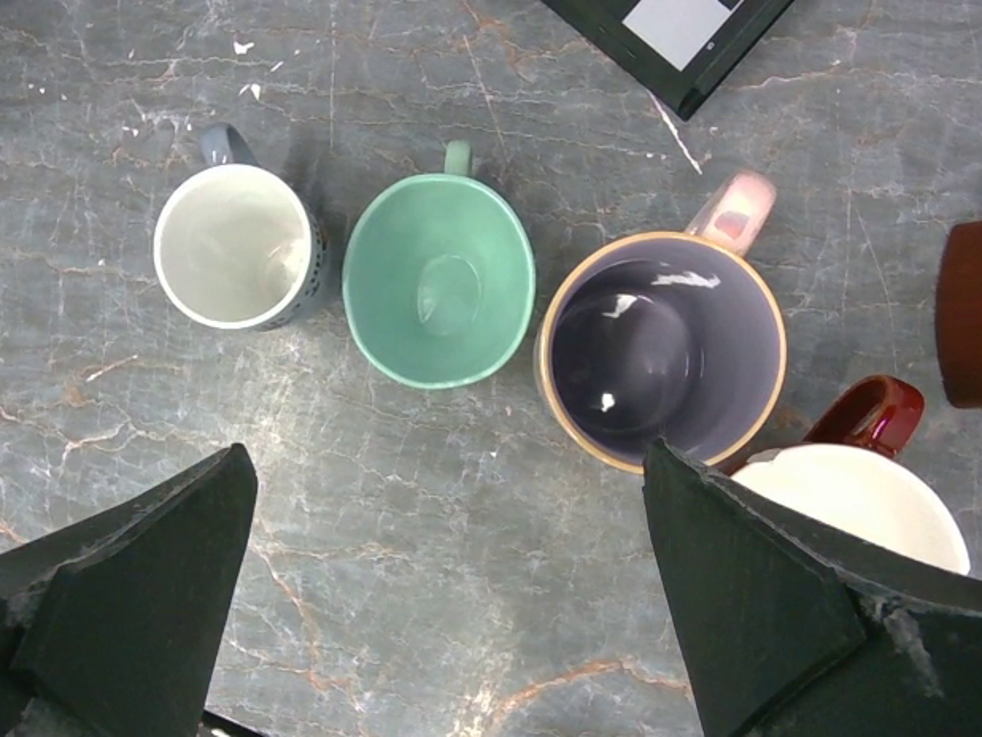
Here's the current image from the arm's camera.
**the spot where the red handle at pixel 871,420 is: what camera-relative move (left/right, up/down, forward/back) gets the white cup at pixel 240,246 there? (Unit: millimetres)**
right: 276, down: 81, back: 52

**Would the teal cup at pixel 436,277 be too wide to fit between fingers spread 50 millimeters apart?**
Yes

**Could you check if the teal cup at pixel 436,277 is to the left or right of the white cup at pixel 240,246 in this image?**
right

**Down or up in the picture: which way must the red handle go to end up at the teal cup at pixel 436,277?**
up

